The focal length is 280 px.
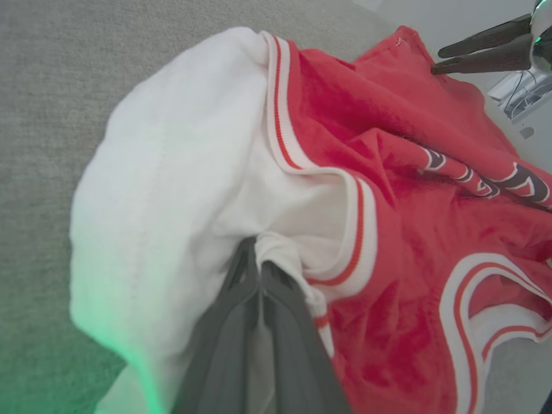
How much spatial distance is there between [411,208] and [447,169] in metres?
0.038

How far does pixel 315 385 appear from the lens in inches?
2.16

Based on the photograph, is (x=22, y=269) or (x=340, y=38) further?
(x=340, y=38)

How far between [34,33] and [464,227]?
0.232 metres

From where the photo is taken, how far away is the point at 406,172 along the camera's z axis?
15.4 centimetres

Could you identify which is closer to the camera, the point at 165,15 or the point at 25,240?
the point at 25,240

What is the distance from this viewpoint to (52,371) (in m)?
0.066

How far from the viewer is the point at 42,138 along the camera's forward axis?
0.083m

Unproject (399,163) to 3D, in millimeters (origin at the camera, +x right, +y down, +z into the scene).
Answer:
(64, -22, 147)

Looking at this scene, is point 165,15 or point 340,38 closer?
point 165,15

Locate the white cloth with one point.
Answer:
[173,190]

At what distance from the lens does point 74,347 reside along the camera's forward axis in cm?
6.9

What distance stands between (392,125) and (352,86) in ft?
0.100

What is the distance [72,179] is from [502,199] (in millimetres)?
249

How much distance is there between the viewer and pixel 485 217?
7.46 inches

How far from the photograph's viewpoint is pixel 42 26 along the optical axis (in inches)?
3.91

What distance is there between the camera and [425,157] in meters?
0.152

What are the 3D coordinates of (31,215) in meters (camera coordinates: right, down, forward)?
(-0.068, 0.002, 0.074)
